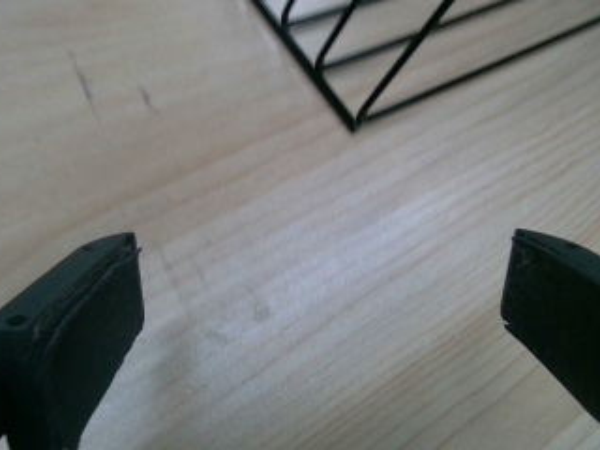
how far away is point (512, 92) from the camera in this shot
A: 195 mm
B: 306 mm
A
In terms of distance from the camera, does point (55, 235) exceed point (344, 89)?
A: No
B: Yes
A
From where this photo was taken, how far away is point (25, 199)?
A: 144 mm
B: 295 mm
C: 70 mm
A
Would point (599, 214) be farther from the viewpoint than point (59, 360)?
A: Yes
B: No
A
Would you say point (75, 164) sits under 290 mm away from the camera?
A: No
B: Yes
B
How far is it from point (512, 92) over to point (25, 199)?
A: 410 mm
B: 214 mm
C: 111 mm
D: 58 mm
B
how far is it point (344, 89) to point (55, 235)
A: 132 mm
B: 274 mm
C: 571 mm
A
